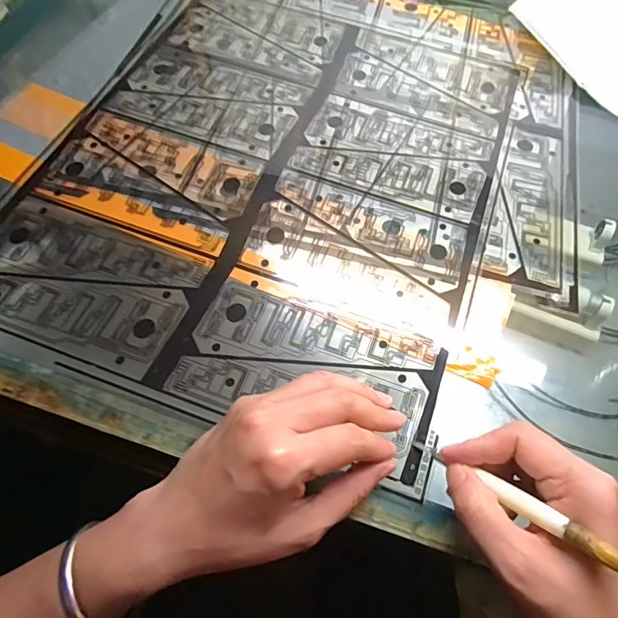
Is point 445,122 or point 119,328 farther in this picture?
point 445,122

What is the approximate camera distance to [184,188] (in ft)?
1.136

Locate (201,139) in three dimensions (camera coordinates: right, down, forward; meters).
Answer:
(-0.086, -0.141, 0.369)

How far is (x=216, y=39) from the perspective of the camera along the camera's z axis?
427 millimetres

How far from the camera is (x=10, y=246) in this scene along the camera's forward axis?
0.325 metres

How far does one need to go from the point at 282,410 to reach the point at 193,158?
0.233 metres

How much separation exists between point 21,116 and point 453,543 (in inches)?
17.62

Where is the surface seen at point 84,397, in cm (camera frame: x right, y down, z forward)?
(-13.6, 5.4, 28.4)

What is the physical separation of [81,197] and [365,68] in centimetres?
27.5

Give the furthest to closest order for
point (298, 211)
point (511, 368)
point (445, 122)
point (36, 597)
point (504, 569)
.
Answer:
point (511, 368)
point (445, 122)
point (298, 211)
point (36, 597)
point (504, 569)

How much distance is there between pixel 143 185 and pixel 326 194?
14.0cm

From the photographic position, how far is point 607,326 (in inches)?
18.90

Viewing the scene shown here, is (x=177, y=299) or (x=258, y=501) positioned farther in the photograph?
(x=177, y=299)

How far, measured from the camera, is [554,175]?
1.152 ft

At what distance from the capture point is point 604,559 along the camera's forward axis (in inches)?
6.76

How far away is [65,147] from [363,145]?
0.239m

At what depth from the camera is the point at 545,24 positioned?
39.3 cm

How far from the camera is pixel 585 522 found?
7.29 inches

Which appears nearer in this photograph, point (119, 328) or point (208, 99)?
point (119, 328)

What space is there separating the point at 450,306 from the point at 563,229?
122 mm

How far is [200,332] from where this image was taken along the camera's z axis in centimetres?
29.4

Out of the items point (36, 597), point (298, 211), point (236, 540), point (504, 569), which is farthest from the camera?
point (298, 211)

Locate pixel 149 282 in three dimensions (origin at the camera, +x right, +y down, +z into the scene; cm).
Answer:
(-10.8, -1.9, 31.3)
